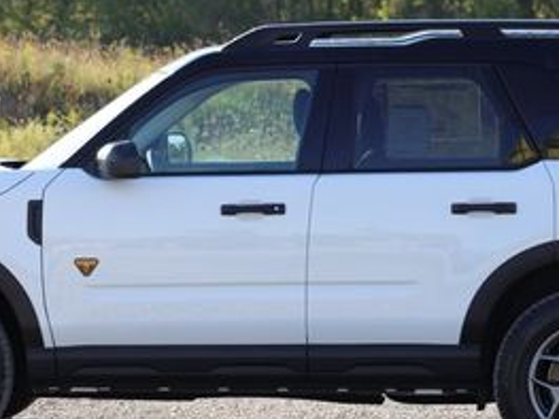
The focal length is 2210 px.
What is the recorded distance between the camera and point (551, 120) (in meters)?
9.98

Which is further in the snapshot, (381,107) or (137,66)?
(137,66)

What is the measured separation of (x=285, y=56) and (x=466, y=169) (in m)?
0.99

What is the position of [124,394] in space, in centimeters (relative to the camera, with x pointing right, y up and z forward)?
(-71, -85, 1015)

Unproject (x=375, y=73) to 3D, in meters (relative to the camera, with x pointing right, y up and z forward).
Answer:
(0.43, 0.62, 10.05)

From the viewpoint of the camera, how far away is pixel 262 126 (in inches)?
401

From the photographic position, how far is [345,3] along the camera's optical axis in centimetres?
6031

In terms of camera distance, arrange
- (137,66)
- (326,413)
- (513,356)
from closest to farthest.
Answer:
(513,356)
(326,413)
(137,66)

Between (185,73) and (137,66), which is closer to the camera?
(185,73)

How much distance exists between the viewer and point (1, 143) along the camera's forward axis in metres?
25.8

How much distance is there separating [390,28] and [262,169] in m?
0.90

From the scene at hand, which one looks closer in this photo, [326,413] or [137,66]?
[326,413]

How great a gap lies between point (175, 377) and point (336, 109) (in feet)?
4.65

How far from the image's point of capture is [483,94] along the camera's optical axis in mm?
10031

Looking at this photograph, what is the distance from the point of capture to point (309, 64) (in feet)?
33.2

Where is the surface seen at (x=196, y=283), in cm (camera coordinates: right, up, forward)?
(-37, -33, 991)

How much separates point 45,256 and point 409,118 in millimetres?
1765

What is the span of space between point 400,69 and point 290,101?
0.53 m

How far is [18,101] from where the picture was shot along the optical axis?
100 ft

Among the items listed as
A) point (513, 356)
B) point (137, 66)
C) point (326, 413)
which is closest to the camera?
point (513, 356)

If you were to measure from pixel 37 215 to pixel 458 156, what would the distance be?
6.30ft

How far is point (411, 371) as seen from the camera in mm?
9897

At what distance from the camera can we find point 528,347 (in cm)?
971
